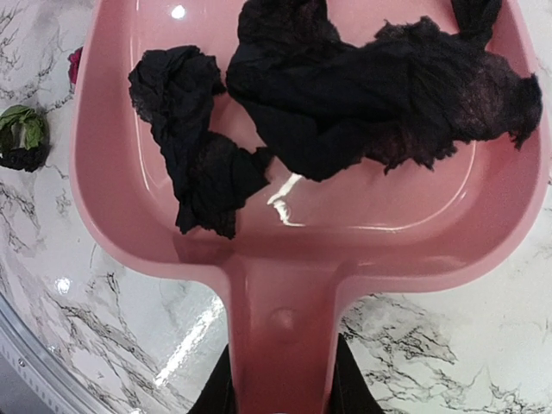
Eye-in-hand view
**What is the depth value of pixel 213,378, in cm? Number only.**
7.2

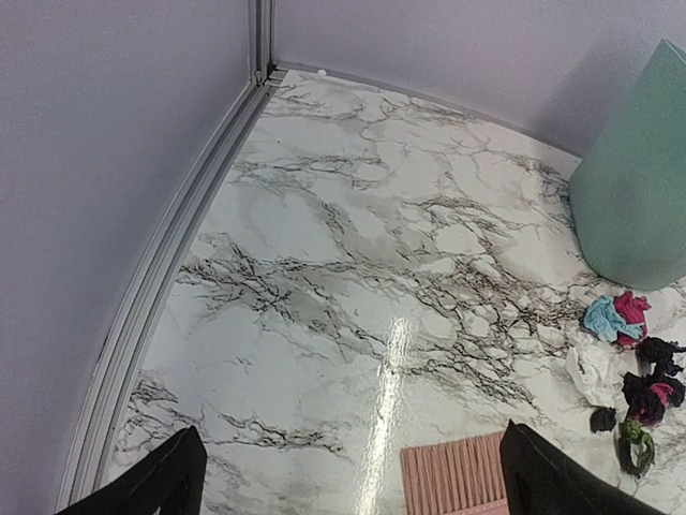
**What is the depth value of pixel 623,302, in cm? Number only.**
34.3

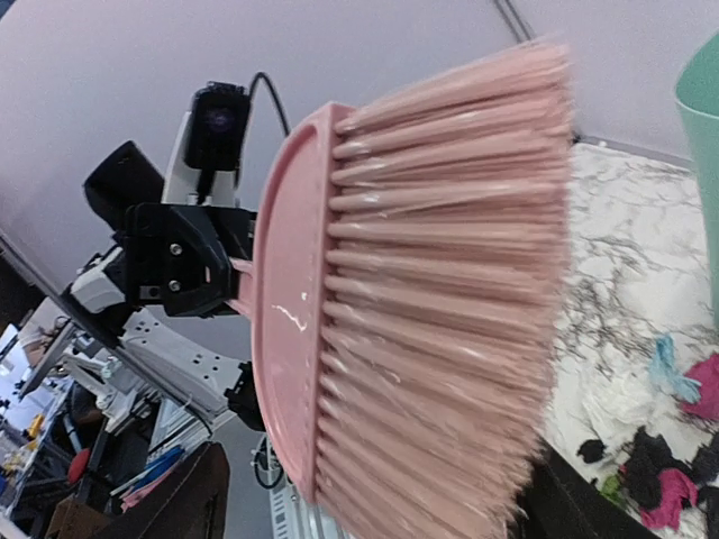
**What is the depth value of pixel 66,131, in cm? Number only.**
52.3

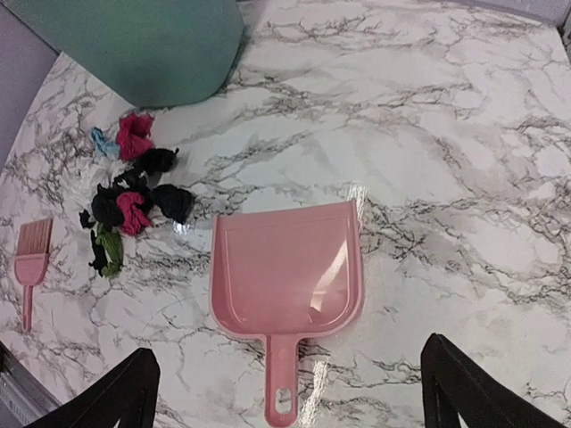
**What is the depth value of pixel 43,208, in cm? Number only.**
43.5

